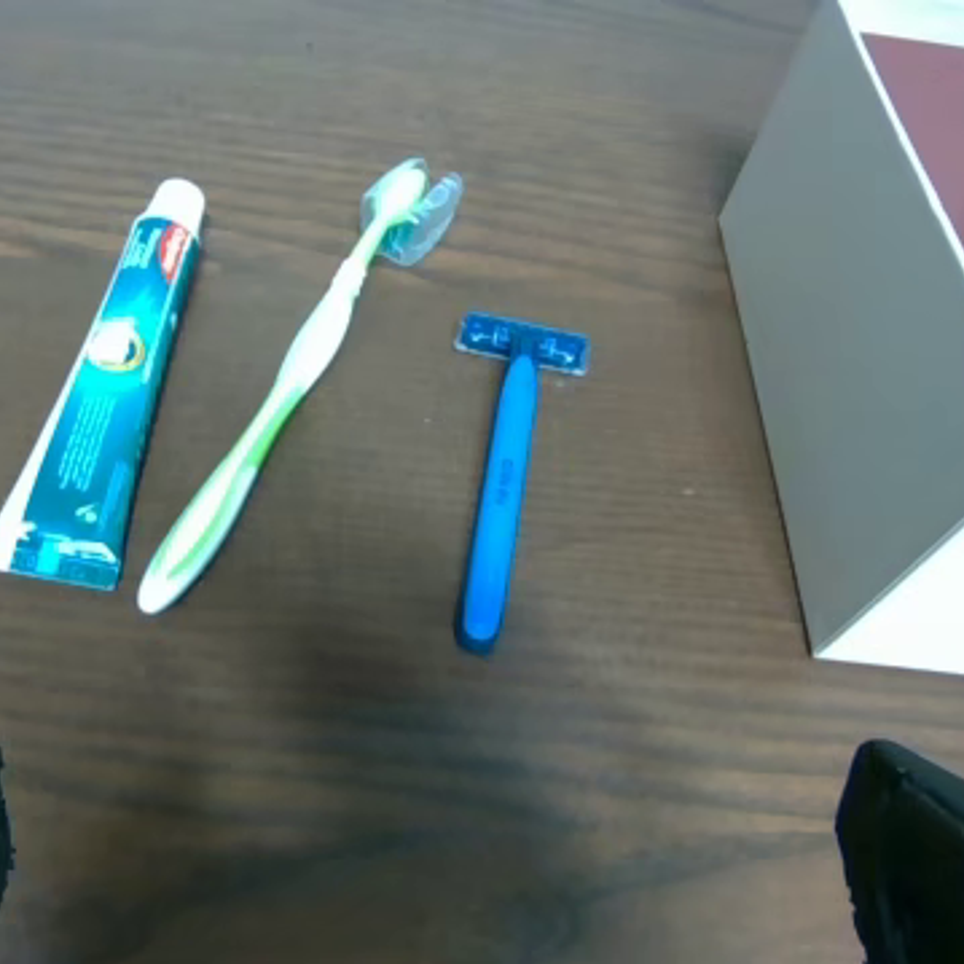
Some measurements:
Input: If you stood behind the camera looking the way it points, which hand would be on the side of the toothpaste located at column 95, row 390: right or left?
Output: left
Input: Which way should I push the toothpaste located at column 95, row 390 to get it closer to the blue razor located at column 490, row 484: left or right, from the camera's view?
Output: right
